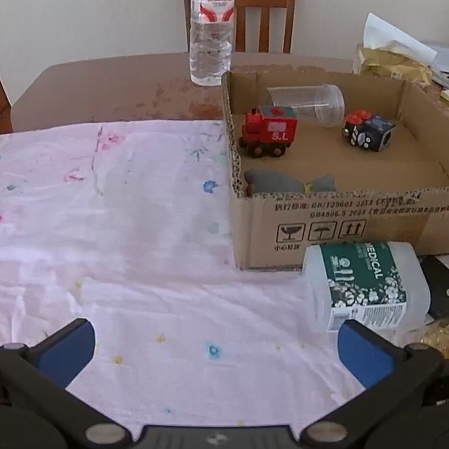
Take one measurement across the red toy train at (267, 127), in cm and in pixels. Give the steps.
True size ≈ 4.8 cm
Opposite edges: (267, 106), (267, 153)
Size in pixels = 153 − 106 = 47 px
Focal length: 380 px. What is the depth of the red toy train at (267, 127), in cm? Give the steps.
Depth = focal length × true size / size in pixels = 380 × 4.8 / 47 = 38.8 cm
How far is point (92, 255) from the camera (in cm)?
29.9
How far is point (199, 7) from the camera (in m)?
0.46
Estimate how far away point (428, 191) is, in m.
0.24
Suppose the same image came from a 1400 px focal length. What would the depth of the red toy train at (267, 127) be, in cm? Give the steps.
Depth = focal length × true size / size in pixels = 1400 × 4.8 / 47 = 143.0 cm
